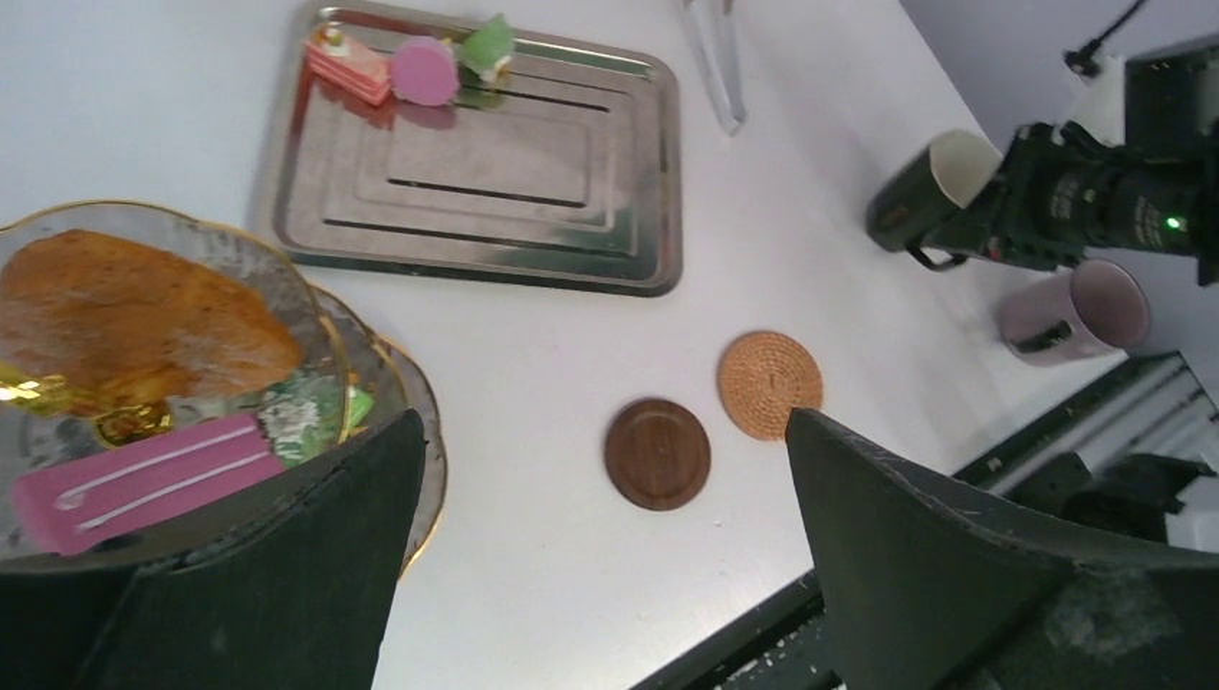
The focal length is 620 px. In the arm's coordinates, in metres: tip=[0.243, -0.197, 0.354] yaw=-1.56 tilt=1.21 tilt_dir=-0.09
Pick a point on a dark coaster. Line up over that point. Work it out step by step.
Dark coaster: at (657, 446)
Going straight down, the gripper lands at: (502, 510)
Error right in the image ≈ 0.124 m
Error up in the image ≈ 0.052 m
Image right, in the arm's axes = (cos(yaw), sin(yaw)) = (cos(-1.56), sin(-1.56)) = (0.011, -1.000)
Image up, in the arm's axes = (-sin(yaw), cos(yaw)) = (1.000, 0.011)
Move = error right * image right + error up * image up = 0.124 * (0.011, -1.000) + 0.052 * (1.000, 0.011) = (0.053, -0.123) m
Target = tip + move = (0.243, -0.197) + (0.053, -0.123) = (0.296, -0.320) m
Length of the move = sqrt(0.053^2 + (-0.123)^2) = 0.134 m
Lined up already (within 0.02 m)? 0.134 >= 0.02, so no
